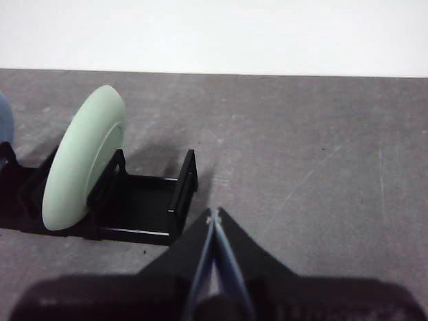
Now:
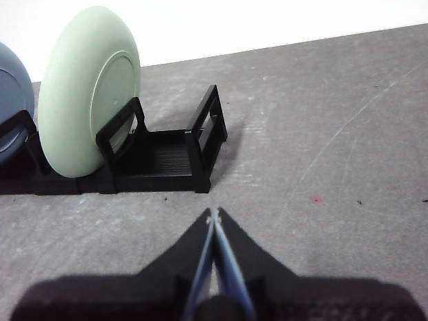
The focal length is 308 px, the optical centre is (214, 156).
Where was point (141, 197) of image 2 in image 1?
[123, 247]
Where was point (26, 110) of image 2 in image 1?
[7, 142]
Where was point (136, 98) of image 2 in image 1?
[120, 150]
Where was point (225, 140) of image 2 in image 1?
[196, 191]
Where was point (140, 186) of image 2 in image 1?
[122, 237]
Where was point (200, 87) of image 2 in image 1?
[174, 115]
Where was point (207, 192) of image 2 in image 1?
hidden
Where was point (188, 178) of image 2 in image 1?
[165, 237]
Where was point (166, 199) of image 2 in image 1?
[145, 252]
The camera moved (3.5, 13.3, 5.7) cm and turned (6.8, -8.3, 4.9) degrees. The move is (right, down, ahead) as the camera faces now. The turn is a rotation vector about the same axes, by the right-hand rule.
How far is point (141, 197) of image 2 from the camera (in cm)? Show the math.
In image 1: (123, 247)
Lens distortion: small
Without the rotation = (123, 247) rotated by (-6.8, 8.3, -4.9) degrees = (177, 291)
Disparity in y = 291 - 197 = 94 px
Pixels from centre = 291 - 156 = 135 px
Depth = (focal length * move down - pixels from centre * move ahead) / disparity = (308 * 13.3 - 135 * 5.7) / 94 = (4096.4 - 769.5) / 94 = 3326.9 / 94 = 35.4 cm
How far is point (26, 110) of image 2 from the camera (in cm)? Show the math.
In image 1: (7, 142)
Lens distortion: small
Without the rotation = (7, 142) rotated by (-6.8, 8.3, -4.9) degrees = (67, 193)
Disparity in y = 193 - 110 = 83 px
Pixels from centre = 193 - 156 = 37 px
Depth = (focal length * move down - pixels from centre * move ahead) / disparity = (308 * 13.3 - 37 * 5.7) / 83 = (4096.4 - 210.9) / 83 = 3885.5 / 83 = 46.8 cm
